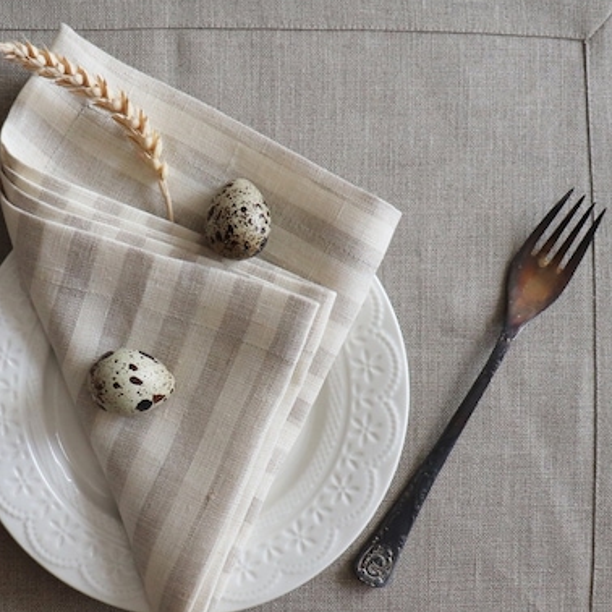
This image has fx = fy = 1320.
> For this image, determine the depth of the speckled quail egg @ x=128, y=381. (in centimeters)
The estimated depth of the speckled quail egg @ x=128, y=381 from the camera is 55.5cm.
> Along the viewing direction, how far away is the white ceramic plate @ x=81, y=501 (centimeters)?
Along the camera's viewing axis, the white ceramic plate @ x=81, y=501 is 58.9cm out.
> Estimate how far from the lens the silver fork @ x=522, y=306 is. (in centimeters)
The estimated depth of the silver fork @ x=522, y=306 from the camera is 61.2cm.
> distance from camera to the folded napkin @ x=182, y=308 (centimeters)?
The folded napkin @ x=182, y=308 sits 57.0cm from the camera.
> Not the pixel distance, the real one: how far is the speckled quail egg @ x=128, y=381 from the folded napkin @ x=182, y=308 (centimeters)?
A straight line from the speckled quail egg @ x=128, y=381 to the folded napkin @ x=182, y=308 would be 4.2cm long.
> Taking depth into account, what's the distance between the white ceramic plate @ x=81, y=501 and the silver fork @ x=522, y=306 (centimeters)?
Taking depth into account, the white ceramic plate @ x=81, y=501 and the silver fork @ x=522, y=306 are 22.2cm apart.
